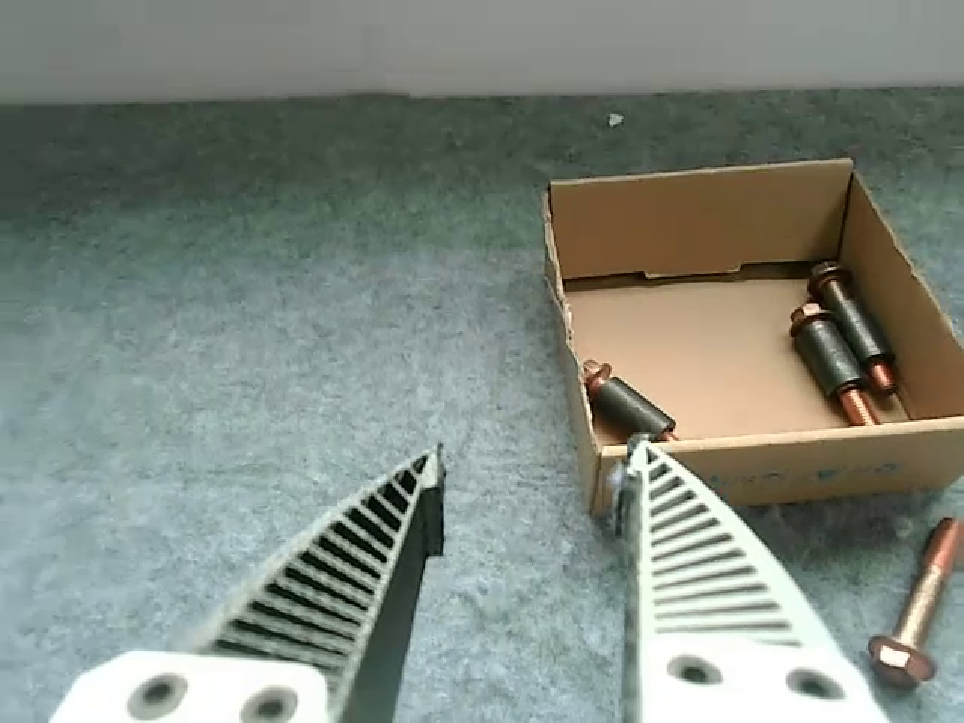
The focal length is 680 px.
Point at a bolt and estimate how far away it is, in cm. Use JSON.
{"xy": [832, 286], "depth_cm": 33.3}
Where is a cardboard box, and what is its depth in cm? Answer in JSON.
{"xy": [678, 270], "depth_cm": 35.3}
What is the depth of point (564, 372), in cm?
32.1
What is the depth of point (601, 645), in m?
0.25
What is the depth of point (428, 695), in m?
0.25
